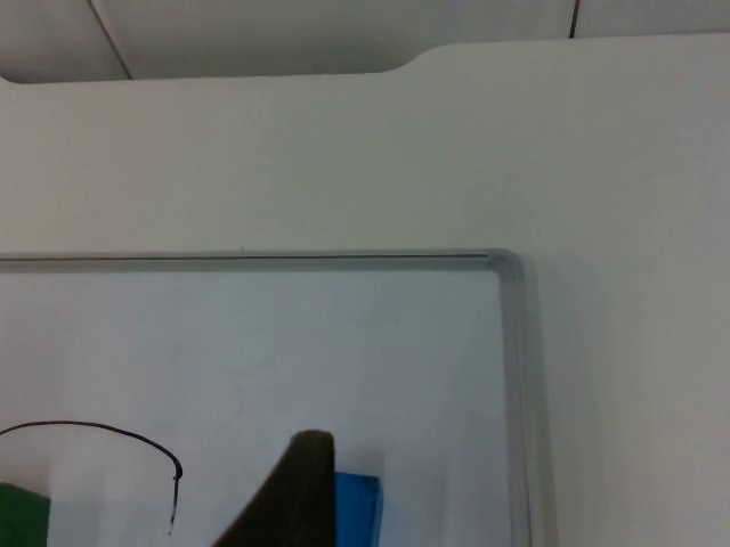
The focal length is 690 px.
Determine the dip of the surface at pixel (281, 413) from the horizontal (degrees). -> 1
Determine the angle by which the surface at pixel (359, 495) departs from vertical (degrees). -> 87
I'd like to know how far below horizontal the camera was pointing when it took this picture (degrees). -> 58
